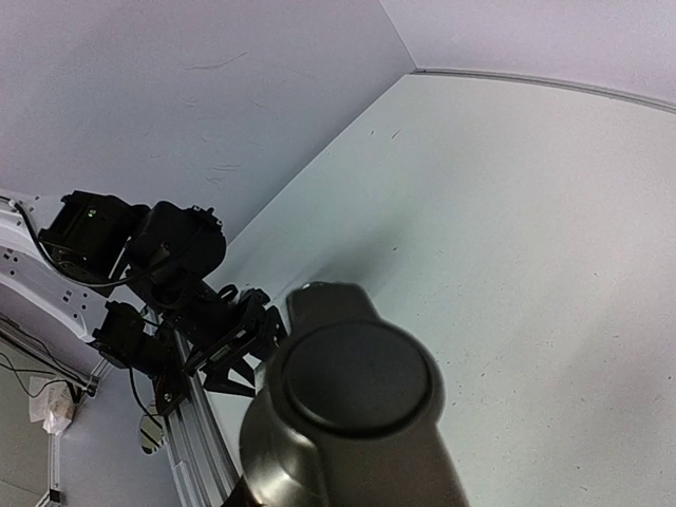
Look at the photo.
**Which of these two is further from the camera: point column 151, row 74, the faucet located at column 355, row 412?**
Point column 151, row 74

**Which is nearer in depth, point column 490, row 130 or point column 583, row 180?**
Point column 583, row 180

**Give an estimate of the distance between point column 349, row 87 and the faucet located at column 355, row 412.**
About 30.1 inches

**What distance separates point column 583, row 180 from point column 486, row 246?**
About 5.8 inches

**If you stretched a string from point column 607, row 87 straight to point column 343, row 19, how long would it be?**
About 20.6 inches

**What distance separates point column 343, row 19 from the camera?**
About 25.6 inches

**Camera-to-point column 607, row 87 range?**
About 16.0 inches

